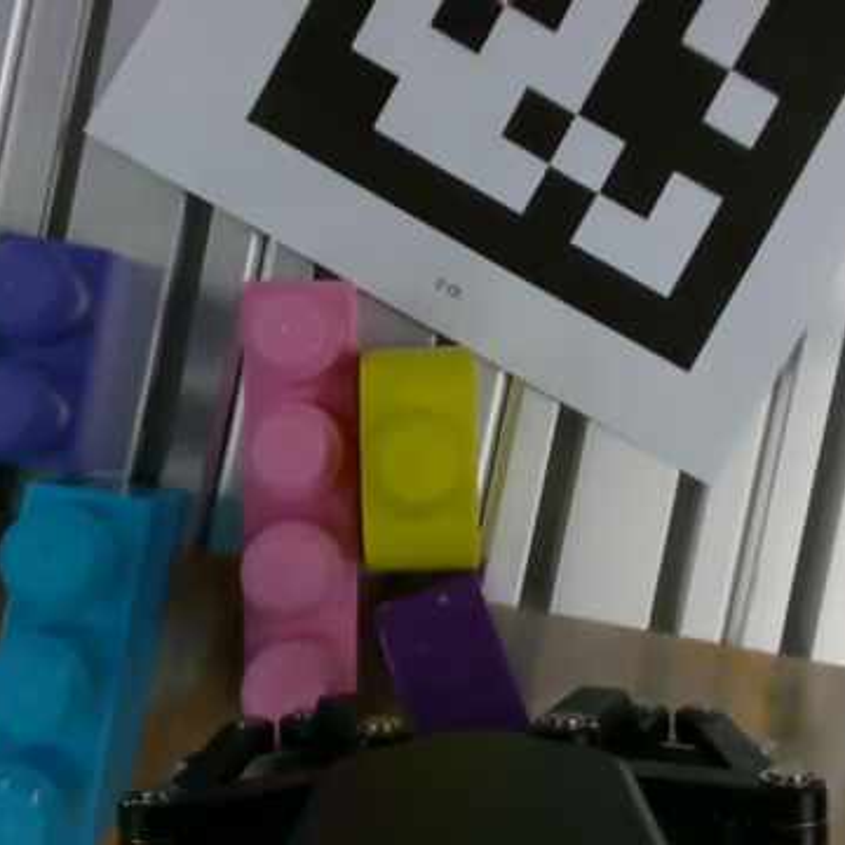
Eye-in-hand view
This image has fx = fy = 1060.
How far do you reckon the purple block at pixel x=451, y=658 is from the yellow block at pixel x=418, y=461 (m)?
Close to 0.058 m.
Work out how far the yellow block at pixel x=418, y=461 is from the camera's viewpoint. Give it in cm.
About 26.4 cm from the camera.
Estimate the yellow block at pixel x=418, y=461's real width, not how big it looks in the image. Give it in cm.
The yellow block at pixel x=418, y=461: about 2.9 cm.
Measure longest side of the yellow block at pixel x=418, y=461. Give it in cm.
close to 5.9 cm
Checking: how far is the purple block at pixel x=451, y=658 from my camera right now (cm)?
The purple block at pixel x=451, y=658 sits about 28.4 cm away.
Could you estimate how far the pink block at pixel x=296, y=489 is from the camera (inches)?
Somewhere near 10.9 in.
